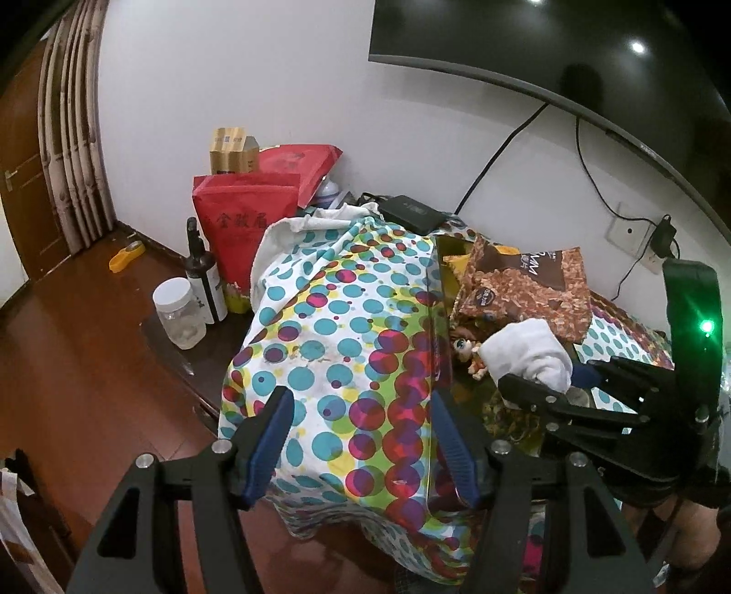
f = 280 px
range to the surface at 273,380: 0.243 meters
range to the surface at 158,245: 1.352 meters
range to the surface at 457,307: 0.254 meters
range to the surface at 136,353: 0.906 meters
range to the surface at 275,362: 0.257 meters
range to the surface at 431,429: 0.219 meters
